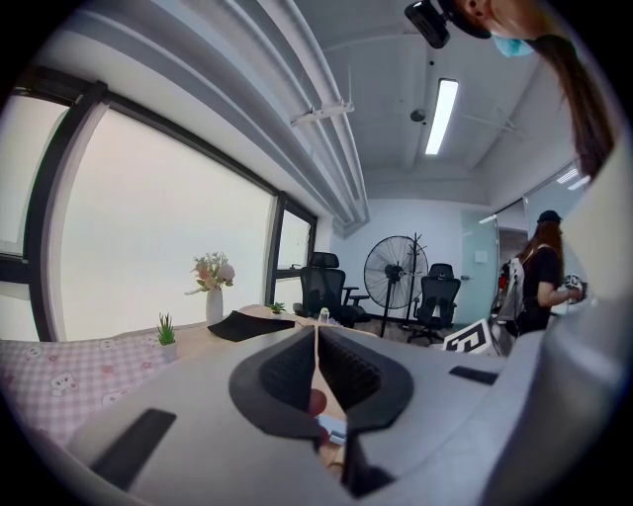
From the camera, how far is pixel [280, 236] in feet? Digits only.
5.2
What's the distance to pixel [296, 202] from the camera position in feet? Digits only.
6.0
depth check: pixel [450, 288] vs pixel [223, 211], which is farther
pixel [450, 288]
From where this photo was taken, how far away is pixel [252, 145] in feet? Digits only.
2.7
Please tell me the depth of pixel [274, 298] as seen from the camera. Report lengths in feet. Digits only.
5.5
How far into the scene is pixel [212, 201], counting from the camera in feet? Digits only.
3.1
